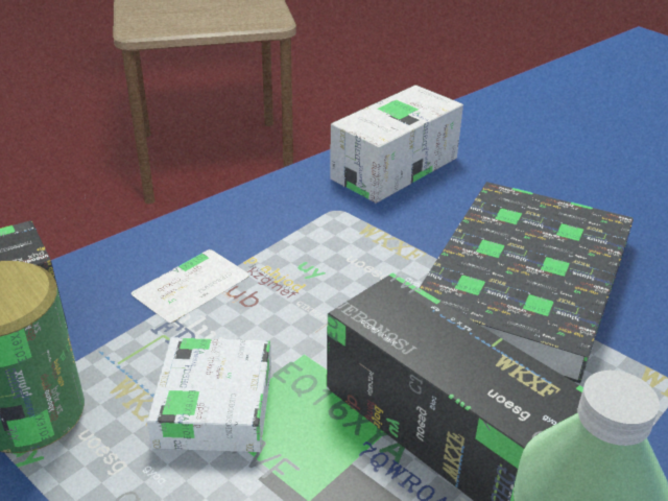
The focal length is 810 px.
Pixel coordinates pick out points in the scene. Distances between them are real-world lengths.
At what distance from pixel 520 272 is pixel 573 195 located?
0.183 metres

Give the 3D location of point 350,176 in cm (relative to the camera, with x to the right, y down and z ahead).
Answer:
(1.6, -7.2, 79.2)

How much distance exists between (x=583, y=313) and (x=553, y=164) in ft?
0.899

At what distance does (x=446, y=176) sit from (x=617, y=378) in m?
0.497

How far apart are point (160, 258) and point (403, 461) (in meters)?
0.296

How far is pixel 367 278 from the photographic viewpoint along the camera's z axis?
0.687 meters

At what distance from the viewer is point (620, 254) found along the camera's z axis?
674 millimetres

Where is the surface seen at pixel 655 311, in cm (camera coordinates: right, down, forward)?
(26.1, 4.9, 65.8)

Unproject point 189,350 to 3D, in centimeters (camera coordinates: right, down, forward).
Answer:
(-10.3, 7.1, 57.4)

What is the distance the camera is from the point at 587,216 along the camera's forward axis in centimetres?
71.9

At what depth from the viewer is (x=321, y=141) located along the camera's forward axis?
2440 millimetres

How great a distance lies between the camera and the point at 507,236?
0.693 m

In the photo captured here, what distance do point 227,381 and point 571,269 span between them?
295mm

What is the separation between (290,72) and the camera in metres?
2.019

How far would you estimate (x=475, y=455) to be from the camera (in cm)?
48.5

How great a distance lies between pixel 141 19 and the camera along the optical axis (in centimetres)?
198.2

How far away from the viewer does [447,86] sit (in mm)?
2764
